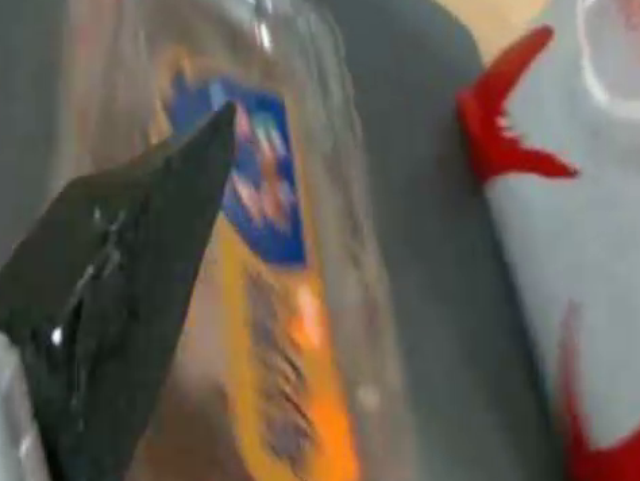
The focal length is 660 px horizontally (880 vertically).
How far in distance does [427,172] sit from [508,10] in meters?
0.332

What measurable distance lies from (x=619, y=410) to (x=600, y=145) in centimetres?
9.2

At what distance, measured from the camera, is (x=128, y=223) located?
92 millimetres

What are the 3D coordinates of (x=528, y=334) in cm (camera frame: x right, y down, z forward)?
(11.5, 3.9, 35.5)

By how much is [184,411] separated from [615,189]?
0.656 feet

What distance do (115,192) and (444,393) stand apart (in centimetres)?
21.5

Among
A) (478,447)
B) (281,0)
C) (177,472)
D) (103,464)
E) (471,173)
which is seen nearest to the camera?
(103,464)

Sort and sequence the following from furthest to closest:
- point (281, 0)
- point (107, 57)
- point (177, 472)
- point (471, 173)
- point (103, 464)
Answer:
point (471, 173) → point (281, 0) → point (107, 57) → point (177, 472) → point (103, 464)

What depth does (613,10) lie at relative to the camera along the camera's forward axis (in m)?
0.274

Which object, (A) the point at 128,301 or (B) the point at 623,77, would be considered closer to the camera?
(A) the point at 128,301

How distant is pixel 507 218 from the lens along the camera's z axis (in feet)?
1.192

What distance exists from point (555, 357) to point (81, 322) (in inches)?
10.96

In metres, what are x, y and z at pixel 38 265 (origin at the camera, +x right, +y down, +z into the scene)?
(-0.034, 0.002, 0.088)

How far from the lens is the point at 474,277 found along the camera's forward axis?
35.0 centimetres

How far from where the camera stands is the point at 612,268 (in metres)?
0.283

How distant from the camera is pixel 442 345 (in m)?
0.303

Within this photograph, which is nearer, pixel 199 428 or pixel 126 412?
pixel 126 412

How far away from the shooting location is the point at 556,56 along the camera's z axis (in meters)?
0.339

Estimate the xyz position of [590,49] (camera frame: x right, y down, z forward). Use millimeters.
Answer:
(118, -62, 268)

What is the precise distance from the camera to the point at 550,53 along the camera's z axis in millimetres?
345

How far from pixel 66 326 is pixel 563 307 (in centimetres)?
27.5

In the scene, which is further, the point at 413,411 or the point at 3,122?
the point at 413,411

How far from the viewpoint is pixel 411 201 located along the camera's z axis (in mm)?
343
